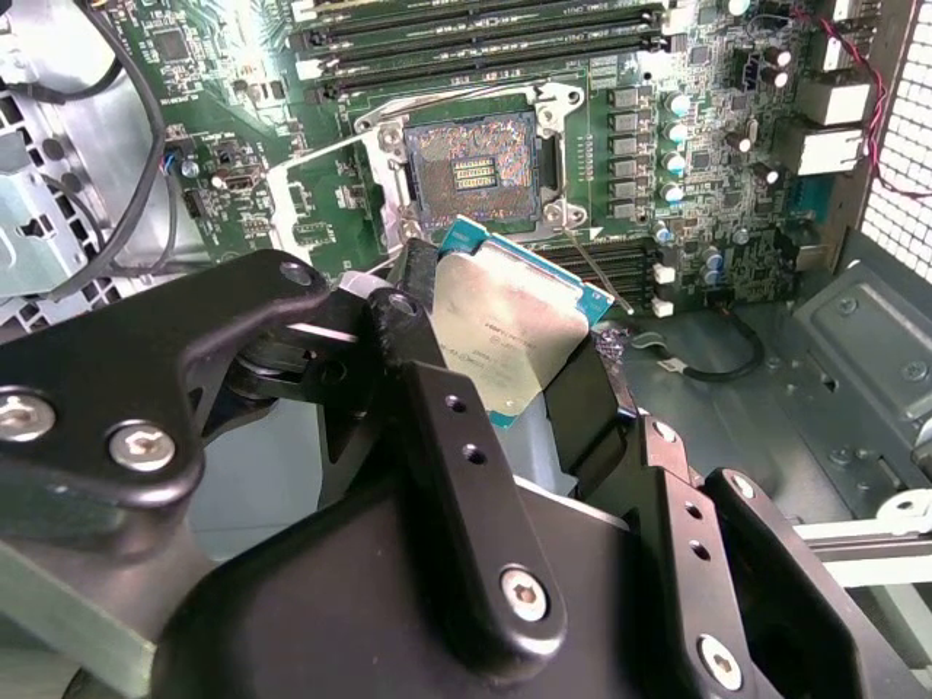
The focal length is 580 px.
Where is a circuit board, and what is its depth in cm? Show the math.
Location: (338, 127)
Edge pixels: (176, 155), (769, 155)
Span in pixels = 769 − 176 = 593 px
True span ≈ 27.7 cm
Depth = focal length × true span ÷ span in pixels = 580 × 27.7 ÷ 593 = 27.1 cm
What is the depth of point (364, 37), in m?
0.238
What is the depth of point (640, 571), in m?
0.085
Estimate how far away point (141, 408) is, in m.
0.066
